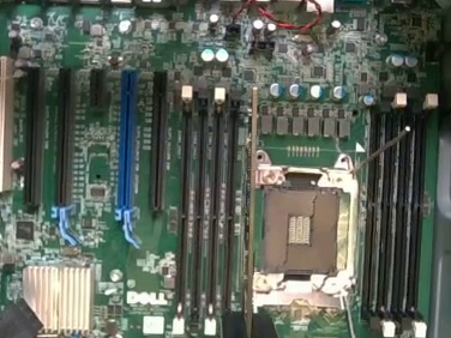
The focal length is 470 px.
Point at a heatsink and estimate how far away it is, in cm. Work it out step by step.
Pixel: (58, 291)
Opposite edges: (58, 265), (58, 333)
Span in the image = 333 − 265 = 68 px
Actual span ≈ 4.6 cm
Distance from the camera = focal length × actual span / span in the image = 470 × 4.6 / 68 = 31.8 cm
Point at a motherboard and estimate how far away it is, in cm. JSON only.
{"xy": [169, 169], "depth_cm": 31.6}
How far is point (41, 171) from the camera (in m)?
0.313
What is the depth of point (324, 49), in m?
0.317
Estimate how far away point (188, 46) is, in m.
0.315
